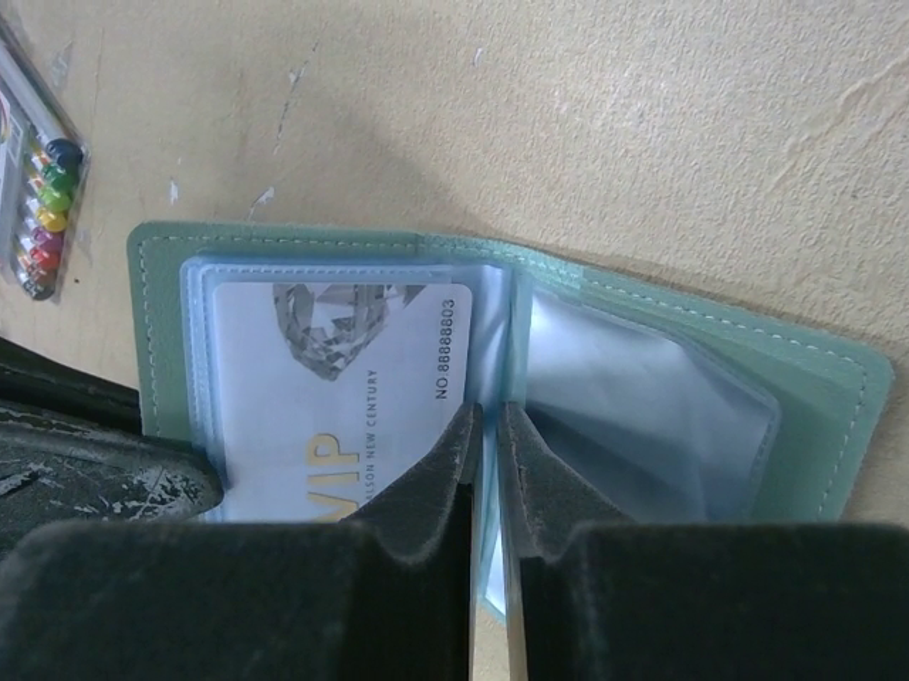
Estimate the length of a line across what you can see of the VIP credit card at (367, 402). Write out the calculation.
Actual size ≈ 5.4 cm
Endpoints: (216, 402), (460, 402)
Size in the image = 460 - 216 = 244 px
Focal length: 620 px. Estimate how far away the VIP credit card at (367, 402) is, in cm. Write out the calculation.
Distance from the camera = focal length × actual size / size in the image = 620 × 5.4 / 244 = 13.7 cm
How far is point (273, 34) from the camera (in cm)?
17.0
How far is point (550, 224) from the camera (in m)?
0.135
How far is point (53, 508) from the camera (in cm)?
12.9
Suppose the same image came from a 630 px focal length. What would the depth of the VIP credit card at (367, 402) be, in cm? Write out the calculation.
Distance from the camera = focal length × actual size / size in the image = 630 × 5.4 / 244 = 13.9 cm
